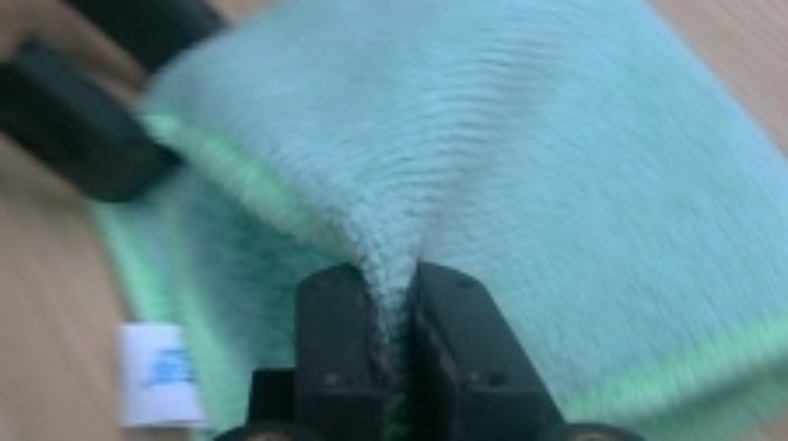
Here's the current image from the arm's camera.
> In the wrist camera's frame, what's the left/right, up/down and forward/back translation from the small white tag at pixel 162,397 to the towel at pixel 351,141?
0.033 meters right, 0.043 meters up, 0.012 meters back
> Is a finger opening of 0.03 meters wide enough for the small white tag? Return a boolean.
true
